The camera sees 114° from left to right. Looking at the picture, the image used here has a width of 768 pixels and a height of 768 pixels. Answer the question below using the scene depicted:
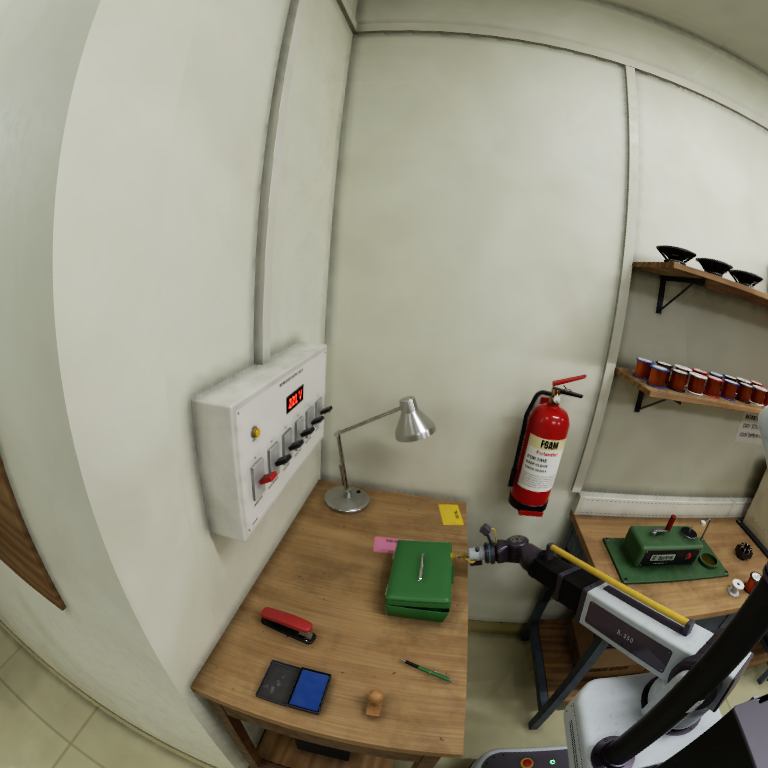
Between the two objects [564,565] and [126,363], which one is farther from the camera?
[564,565]

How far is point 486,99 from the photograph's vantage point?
3.393ft

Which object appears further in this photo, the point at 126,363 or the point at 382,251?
the point at 382,251

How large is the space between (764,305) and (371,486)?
1776 millimetres

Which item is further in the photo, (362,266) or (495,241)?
(362,266)

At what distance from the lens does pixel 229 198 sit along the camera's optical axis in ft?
2.07

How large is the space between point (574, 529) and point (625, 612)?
86.3cm

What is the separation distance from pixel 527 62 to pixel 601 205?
586 mm

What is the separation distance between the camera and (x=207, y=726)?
2.075ft

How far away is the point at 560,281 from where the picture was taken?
117.9 cm

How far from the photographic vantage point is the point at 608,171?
1032 millimetres

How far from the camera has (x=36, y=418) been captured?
14.66 inches

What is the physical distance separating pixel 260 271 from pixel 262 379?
0.789 feet

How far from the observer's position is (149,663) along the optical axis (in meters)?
0.53

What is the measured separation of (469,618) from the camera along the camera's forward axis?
1.67m

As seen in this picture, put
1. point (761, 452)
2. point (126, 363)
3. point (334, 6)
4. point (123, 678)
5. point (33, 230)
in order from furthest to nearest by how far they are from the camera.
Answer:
point (761, 452) > point (334, 6) > point (123, 678) > point (126, 363) > point (33, 230)

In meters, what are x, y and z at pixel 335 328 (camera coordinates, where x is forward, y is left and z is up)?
(1.358, 0.173, 0.198)

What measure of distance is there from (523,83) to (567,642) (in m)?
2.36

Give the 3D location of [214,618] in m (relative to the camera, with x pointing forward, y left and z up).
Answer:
(0.724, 0.396, -0.547)

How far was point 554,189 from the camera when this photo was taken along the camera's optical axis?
42.97 inches

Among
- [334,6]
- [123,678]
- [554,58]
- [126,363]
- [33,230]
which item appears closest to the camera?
[33,230]

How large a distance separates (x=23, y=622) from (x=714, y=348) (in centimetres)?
285.5

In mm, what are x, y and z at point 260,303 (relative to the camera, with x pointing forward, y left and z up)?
(810, 273, 178)
